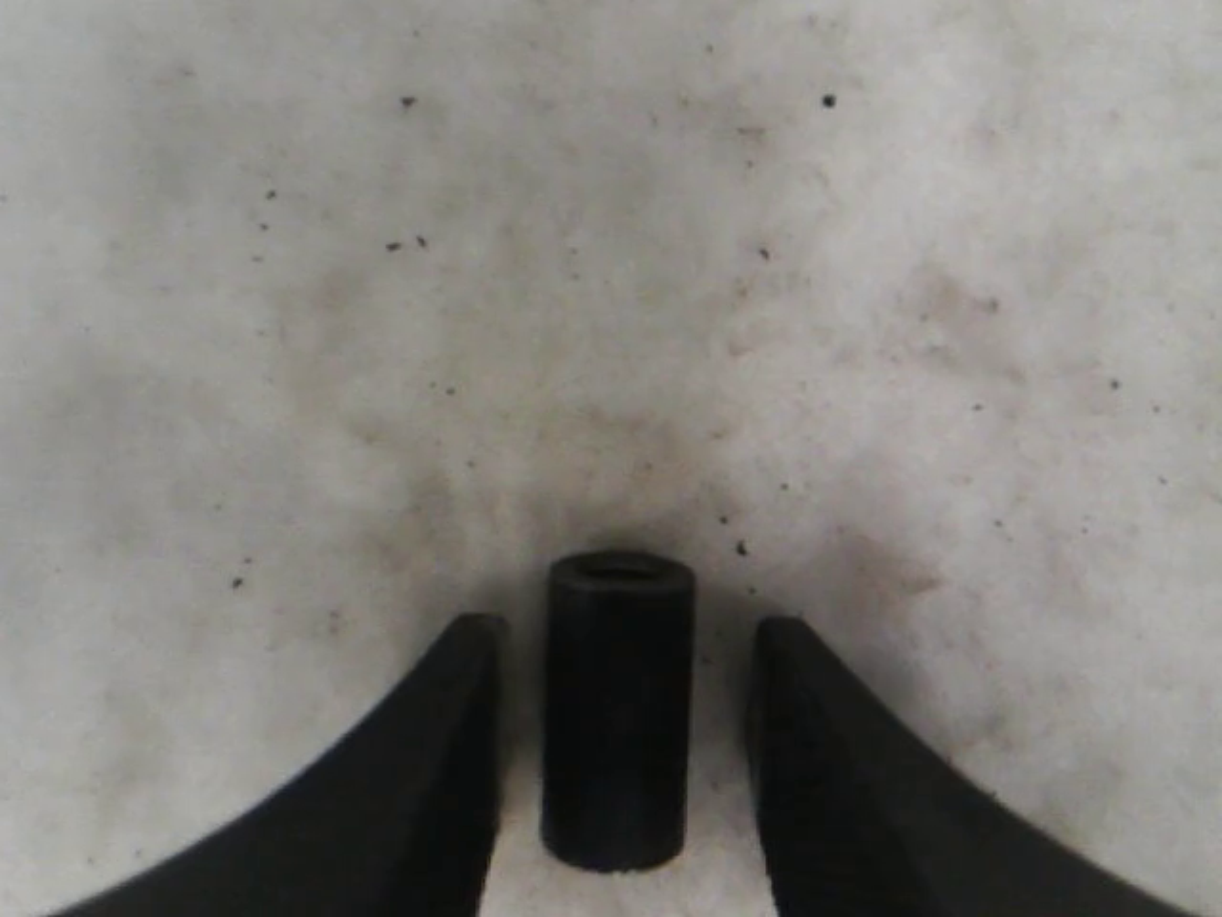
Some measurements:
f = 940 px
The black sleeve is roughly 1.8 cm across.
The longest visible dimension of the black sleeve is 3.7 cm.
